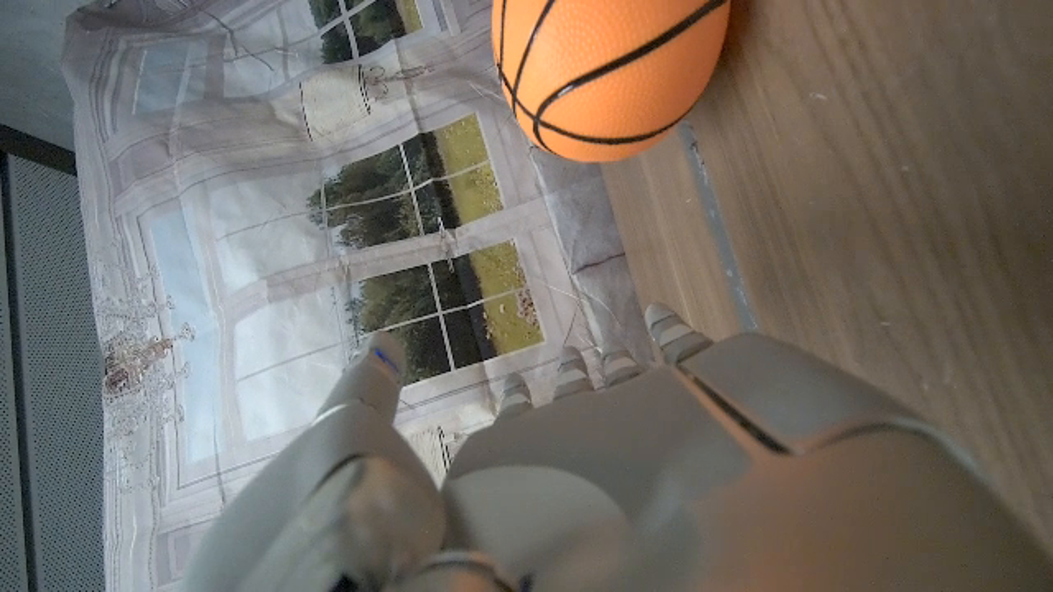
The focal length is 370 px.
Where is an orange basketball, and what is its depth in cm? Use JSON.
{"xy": [604, 63], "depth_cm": 14.9}
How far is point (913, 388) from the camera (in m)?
0.132
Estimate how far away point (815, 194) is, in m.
0.154
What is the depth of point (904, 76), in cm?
10.9
